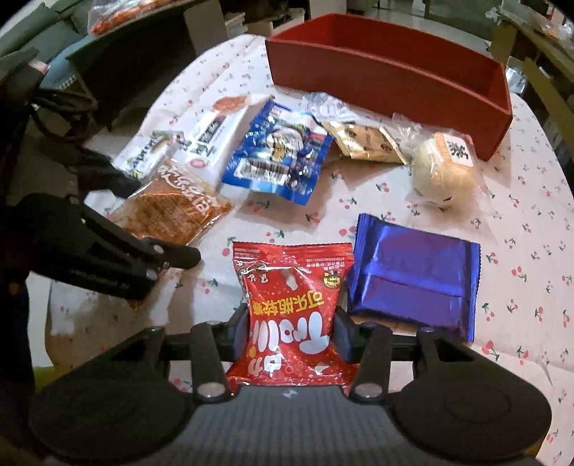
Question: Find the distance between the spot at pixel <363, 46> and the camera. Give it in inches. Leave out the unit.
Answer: 13.1

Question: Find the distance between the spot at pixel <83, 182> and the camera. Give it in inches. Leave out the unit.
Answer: 5.7

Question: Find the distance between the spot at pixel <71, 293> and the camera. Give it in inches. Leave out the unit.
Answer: 7.8

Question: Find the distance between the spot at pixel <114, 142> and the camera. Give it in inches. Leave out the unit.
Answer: 30.8

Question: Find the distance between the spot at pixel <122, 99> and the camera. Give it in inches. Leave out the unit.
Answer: 25.4

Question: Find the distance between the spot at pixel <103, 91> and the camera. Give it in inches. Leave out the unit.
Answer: 24.8

